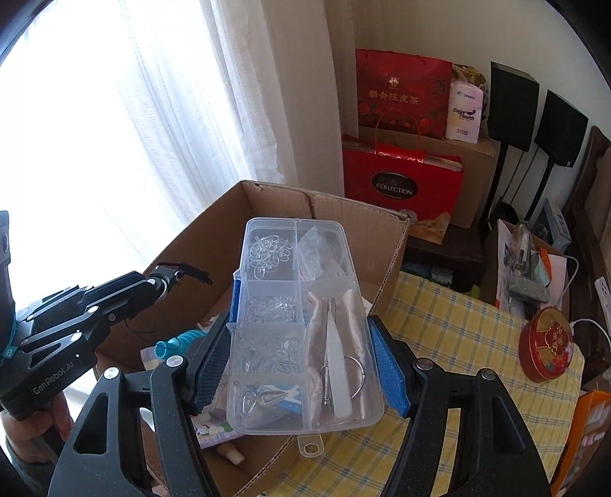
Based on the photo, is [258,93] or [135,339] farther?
[135,339]

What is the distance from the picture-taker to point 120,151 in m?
0.223

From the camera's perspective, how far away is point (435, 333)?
10.97 inches

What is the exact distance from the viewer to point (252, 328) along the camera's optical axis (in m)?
0.106

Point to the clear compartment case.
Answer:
(301, 317)

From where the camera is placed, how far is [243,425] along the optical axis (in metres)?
0.078

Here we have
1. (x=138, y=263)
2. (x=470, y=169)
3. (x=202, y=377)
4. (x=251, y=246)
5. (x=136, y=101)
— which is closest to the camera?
(x=202, y=377)

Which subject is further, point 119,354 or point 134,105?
point 119,354

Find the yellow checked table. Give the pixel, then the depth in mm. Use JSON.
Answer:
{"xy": [450, 332], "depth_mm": 272}

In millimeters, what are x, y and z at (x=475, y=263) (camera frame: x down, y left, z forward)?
(29, -503, 534)

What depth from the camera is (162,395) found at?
55 millimetres

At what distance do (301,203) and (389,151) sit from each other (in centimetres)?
32.7

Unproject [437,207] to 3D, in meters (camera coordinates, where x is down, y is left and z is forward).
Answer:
(-0.117, -0.347, 0.511)

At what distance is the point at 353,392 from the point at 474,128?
26.25 inches

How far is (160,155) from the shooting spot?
25.6cm

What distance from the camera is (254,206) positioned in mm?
375

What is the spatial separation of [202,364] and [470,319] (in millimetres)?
360

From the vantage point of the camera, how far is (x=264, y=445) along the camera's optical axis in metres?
0.219

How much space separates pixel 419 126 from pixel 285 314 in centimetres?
56.9
